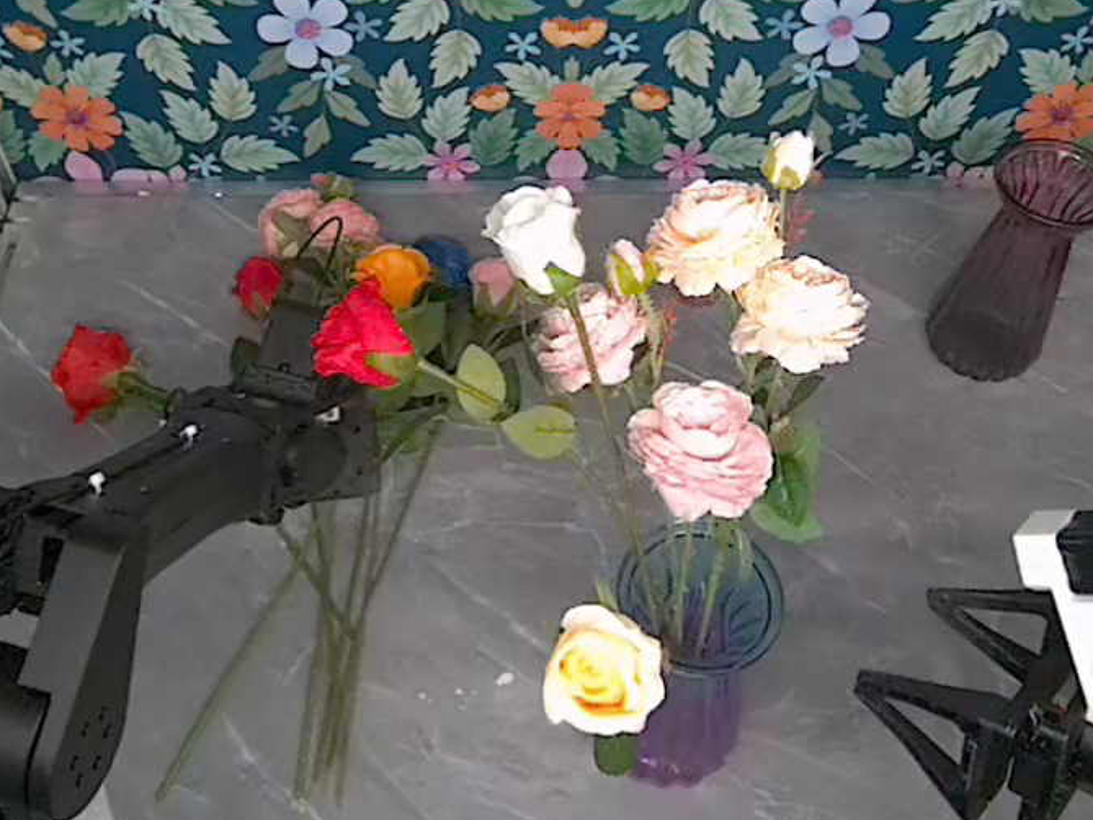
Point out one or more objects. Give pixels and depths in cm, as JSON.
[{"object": "dark purple glass vase", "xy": [990, 319], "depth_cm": 109.2}]
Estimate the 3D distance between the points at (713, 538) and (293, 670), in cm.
36.7
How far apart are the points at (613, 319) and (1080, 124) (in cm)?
76.3
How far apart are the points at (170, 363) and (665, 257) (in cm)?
57.1
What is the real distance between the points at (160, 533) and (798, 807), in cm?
52.2
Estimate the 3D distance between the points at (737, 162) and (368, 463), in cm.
56.1
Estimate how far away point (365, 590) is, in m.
0.94
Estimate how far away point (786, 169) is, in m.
0.65
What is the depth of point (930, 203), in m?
1.23
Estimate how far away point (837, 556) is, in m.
0.97
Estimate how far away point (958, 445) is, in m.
1.04
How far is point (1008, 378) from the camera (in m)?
1.06
